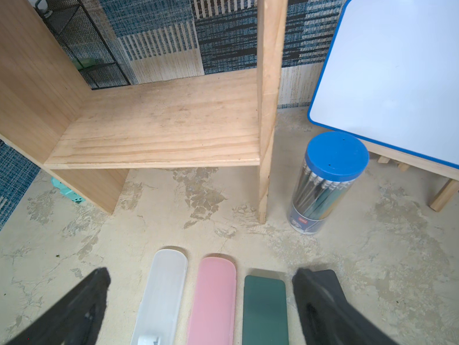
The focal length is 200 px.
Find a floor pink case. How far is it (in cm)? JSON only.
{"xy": [211, 322], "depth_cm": 35.2}
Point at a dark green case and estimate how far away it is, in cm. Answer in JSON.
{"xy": [265, 317], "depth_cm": 32.7}
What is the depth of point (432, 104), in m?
0.312
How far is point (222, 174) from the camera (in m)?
0.521
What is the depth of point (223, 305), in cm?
36.1
